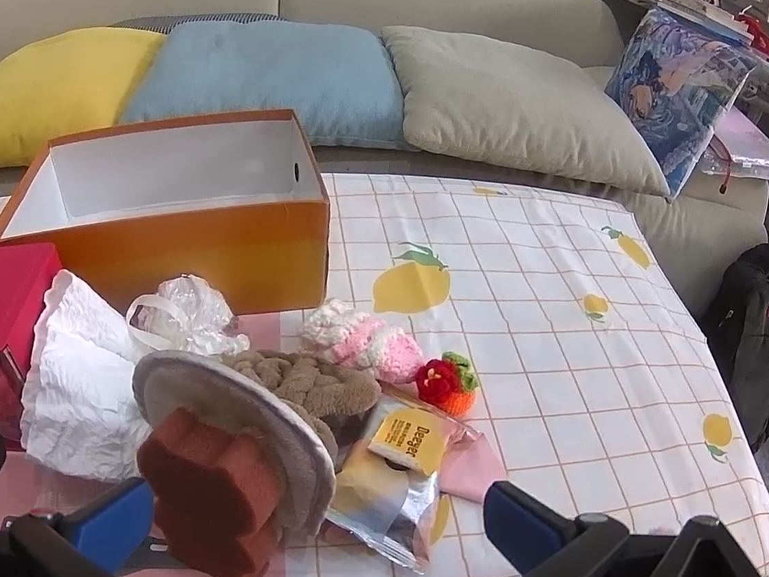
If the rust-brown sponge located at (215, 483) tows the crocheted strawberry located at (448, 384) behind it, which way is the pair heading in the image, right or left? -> left
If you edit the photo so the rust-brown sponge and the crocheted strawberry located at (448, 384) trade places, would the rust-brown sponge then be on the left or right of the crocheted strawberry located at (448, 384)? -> right
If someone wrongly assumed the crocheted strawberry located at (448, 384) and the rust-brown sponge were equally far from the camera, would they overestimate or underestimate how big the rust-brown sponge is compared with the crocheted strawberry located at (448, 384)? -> overestimate
